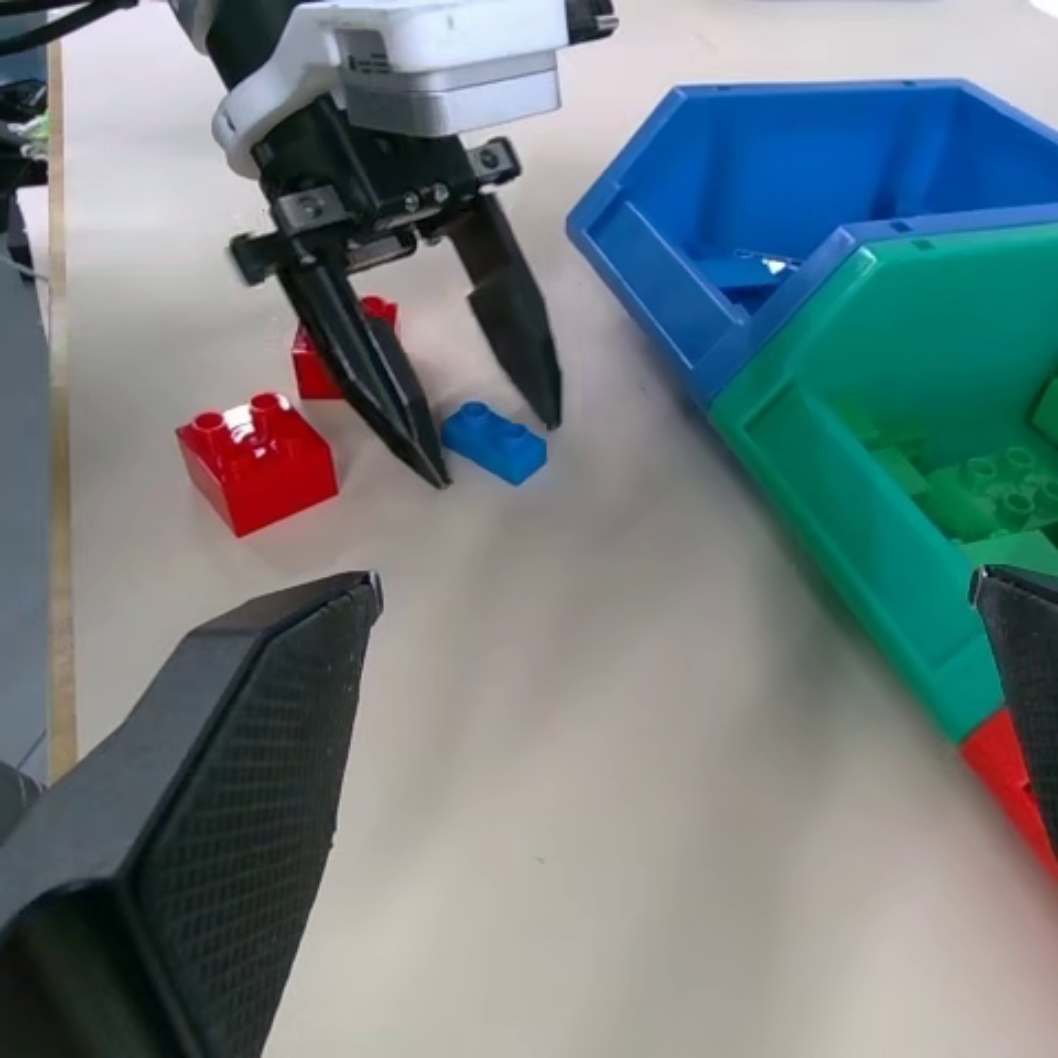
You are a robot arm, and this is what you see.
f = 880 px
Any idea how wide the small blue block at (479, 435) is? 0.016 m
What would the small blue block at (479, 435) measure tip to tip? 0.032 m
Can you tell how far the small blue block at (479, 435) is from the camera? 0.269 m
